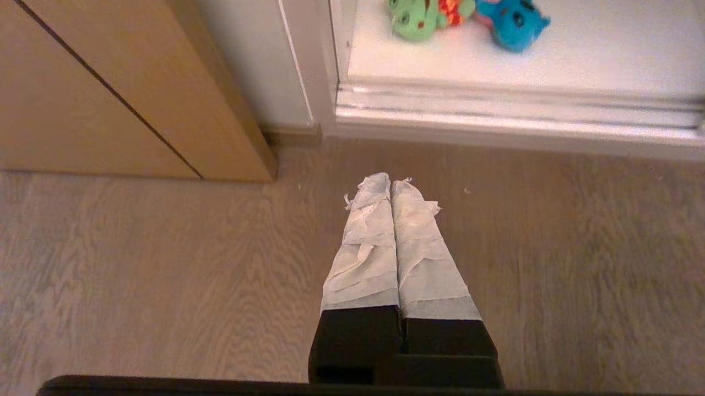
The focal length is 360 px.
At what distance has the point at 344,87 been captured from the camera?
75.8 centimetres

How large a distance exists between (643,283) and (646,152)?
27.3 cm

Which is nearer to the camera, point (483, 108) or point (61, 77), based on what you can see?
point (61, 77)

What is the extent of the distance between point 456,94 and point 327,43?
0.292 metres

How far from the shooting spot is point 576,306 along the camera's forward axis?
64.7cm

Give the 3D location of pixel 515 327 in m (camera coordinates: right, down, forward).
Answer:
(0.289, 0.223, 0.638)

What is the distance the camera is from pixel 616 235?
2.262ft

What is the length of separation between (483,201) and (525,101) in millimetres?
222

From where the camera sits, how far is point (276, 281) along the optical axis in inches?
26.97

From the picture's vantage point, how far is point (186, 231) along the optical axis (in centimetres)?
72.7

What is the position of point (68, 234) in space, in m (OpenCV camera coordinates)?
(-0.596, 0.065, 0.739)

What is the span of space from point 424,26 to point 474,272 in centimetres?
50.1

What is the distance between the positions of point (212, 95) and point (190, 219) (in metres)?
0.345

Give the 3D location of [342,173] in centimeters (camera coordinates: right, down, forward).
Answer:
(-2.4, -6.3, 75.8)

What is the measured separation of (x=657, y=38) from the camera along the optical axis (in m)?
0.755

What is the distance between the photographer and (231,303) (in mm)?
675

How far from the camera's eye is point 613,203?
71.2cm

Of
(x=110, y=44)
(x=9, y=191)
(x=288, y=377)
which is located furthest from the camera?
(x=9, y=191)

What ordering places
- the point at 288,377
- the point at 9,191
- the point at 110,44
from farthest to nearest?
the point at 9,191 > the point at 288,377 > the point at 110,44

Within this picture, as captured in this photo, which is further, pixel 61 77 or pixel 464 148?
pixel 464 148

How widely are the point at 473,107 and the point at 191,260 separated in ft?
2.110

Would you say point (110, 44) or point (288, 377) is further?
point (288, 377)

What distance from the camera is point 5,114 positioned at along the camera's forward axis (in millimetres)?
565
